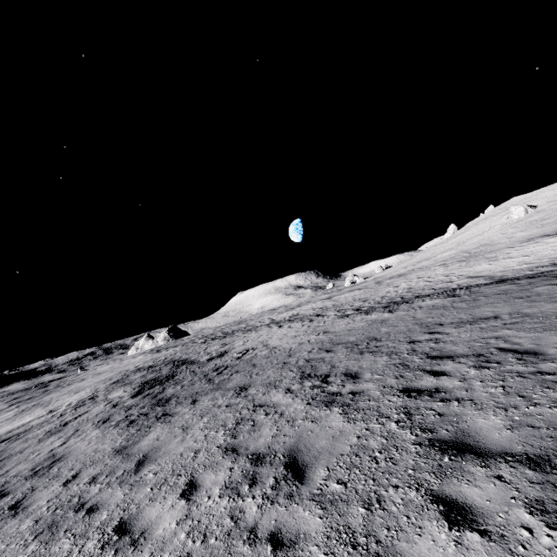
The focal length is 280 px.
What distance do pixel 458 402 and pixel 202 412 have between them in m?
7.22

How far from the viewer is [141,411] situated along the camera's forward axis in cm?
1140

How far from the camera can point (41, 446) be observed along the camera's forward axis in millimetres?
10477

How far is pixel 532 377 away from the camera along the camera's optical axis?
5.26 m

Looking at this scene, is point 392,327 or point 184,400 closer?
point 184,400

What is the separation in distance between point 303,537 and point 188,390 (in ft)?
34.8

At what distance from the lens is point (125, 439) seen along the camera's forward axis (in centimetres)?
855

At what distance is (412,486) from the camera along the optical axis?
3.54 m

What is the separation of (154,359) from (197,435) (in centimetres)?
3243

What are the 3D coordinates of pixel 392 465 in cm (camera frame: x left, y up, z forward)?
(-165, -269, 402)

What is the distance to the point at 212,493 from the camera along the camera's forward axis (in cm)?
461

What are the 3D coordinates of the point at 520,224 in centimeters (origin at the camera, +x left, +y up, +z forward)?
(-3856, 869, 4447)

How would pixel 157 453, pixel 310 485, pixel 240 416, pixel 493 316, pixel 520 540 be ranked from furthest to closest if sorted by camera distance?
pixel 493 316, pixel 240 416, pixel 157 453, pixel 310 485, pixel 520 540

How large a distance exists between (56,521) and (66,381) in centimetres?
5011

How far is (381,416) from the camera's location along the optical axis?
545 centimetres

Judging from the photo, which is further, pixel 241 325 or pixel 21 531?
pixel 241 325

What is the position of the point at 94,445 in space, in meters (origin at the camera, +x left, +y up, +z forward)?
(5.85, -5.30, 8.85)

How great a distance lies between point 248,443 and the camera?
595cm

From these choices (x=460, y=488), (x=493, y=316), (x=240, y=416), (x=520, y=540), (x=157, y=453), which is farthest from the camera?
(x=493, y=316)

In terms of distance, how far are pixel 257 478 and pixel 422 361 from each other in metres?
5.42

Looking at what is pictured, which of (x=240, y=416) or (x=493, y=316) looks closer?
(x=240, y=416)

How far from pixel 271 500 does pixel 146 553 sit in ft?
5.73

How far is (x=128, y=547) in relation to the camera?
154 inches
